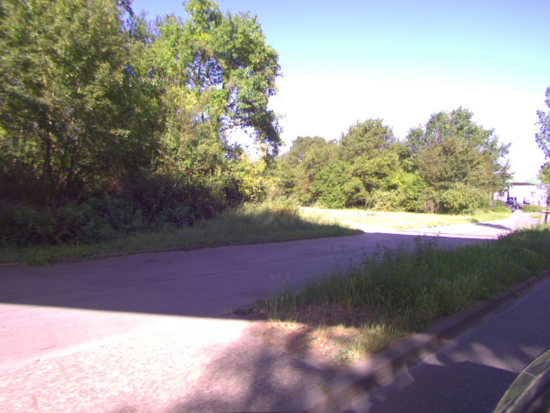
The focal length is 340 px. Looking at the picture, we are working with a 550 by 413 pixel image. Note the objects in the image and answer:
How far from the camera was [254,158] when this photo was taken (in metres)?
16.1

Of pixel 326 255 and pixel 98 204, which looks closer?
pixel 326 255

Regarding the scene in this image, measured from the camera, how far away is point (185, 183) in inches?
466

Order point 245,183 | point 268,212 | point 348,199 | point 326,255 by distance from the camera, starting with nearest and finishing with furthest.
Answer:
point 326,255 < point 268,212 < point 245,183 < point 348,199

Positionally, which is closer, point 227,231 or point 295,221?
point 227,231

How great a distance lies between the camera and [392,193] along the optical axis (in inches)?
1497

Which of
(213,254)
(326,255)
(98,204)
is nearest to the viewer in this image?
(213,254)

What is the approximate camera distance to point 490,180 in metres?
34.8

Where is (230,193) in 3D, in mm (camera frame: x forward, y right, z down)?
(15085, -1977, -549)

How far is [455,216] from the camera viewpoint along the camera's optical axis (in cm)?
2605

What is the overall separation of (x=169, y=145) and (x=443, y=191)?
1152 inches

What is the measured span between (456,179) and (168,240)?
33.3m

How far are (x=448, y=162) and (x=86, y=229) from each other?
32.7 meters

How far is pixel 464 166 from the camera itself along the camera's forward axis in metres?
34.2

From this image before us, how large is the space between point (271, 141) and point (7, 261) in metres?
13.2

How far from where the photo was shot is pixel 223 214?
1222cm

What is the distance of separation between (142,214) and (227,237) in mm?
3430

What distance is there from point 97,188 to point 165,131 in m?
3.25

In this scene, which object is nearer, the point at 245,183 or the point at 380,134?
the point at 245,183

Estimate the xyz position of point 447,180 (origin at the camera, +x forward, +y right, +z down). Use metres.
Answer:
(34.22, 16.86, -2.47)

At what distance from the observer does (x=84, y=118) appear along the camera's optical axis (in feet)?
30.3

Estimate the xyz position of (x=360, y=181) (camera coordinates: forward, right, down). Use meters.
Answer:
(39.21, 9.62, -2.75)

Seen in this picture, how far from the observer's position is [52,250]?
23.0 ft
